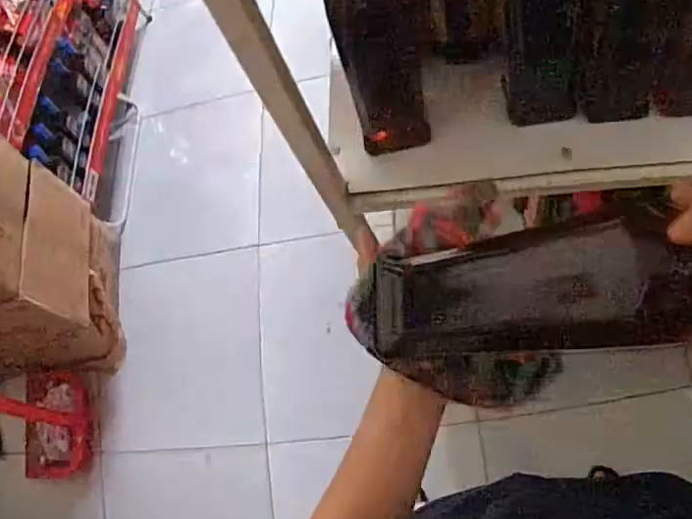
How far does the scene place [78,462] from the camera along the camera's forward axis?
141.3 cm

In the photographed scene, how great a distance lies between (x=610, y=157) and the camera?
0.484 meters

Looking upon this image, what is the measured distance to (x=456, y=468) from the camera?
1199 mm

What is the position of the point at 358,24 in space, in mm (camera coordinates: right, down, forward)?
(3, -165, 405)

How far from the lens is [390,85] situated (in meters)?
0.454

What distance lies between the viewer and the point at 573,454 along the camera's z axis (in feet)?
3.913

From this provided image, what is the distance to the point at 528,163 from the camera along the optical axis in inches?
19.71

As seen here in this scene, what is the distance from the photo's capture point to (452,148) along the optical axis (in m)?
0.511

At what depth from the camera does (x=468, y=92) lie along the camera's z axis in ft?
1.688

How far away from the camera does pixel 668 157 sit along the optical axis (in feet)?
1.566
